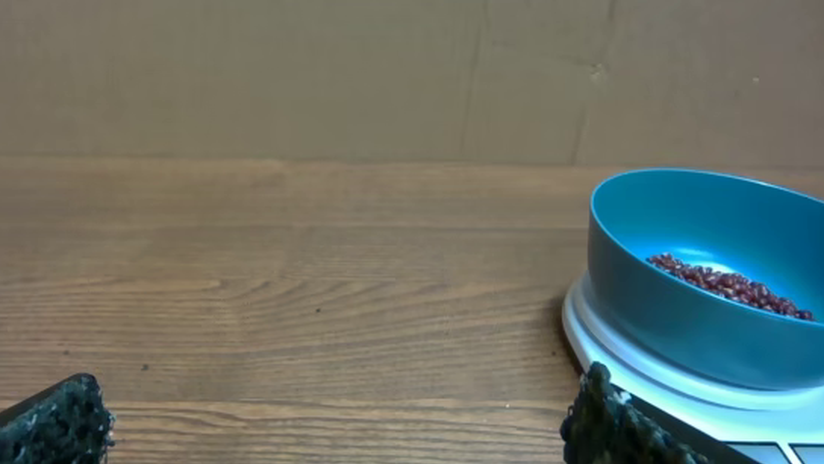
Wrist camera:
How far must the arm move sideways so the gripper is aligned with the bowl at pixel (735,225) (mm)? My estimate is 276 millimetres to the right.
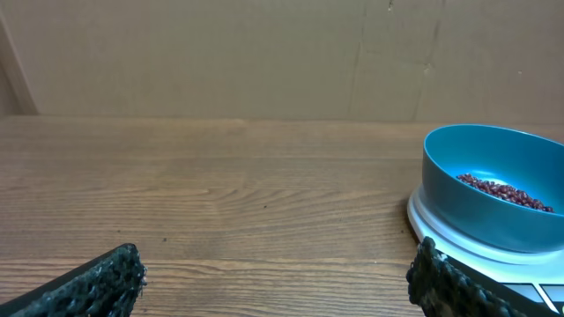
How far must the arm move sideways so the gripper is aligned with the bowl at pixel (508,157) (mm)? My estimate is 276 millimetres to the right.
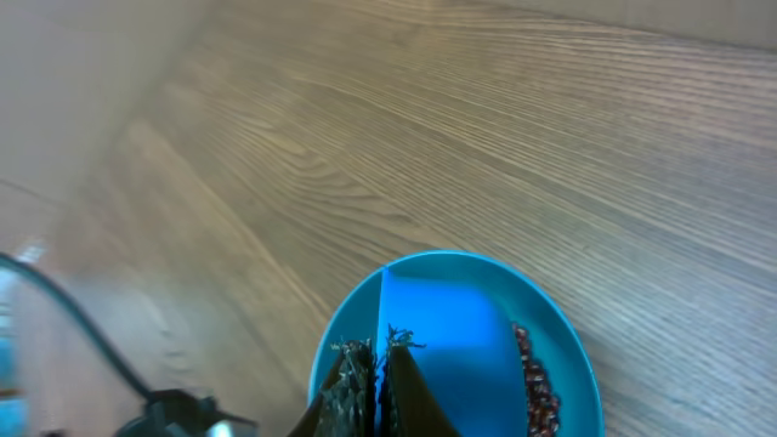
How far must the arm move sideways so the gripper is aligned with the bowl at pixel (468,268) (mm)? My estimate is 51 millimetres to the right.
